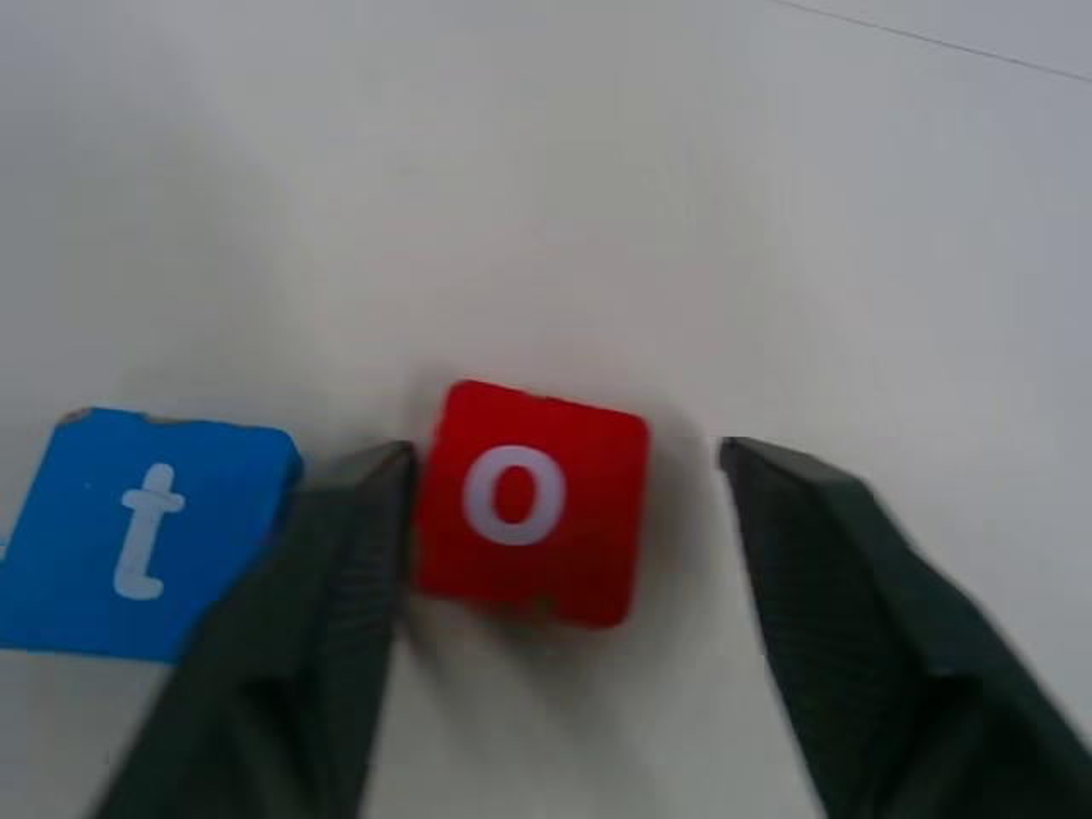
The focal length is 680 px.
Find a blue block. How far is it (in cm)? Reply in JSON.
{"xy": [149, 512], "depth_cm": 9.6}
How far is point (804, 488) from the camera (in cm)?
7.8
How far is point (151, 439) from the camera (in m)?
0.100
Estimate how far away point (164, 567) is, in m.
0.093
